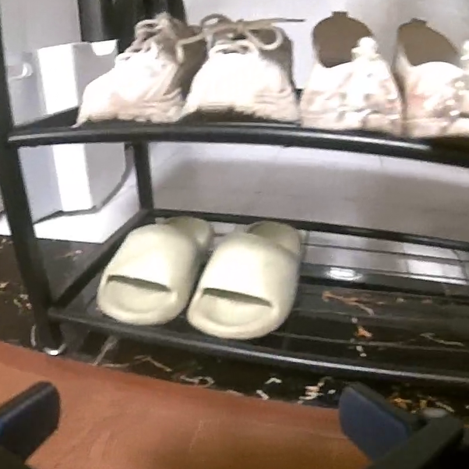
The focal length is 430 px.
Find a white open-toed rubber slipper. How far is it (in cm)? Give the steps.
Position in the image: (246, 292)
Edge pixels: (208, 264), (294, 298)
Apparent size = √((294 - 208)² + (298 - 264)²) = 92 px
Real size ≈ 10.1 cm
Distance from the camera = focal length · real size / apparent size = 430 · 10.1 / 92 = 47.2 cm
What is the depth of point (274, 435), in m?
0.372
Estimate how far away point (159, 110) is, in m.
0.346
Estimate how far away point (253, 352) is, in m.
0.395
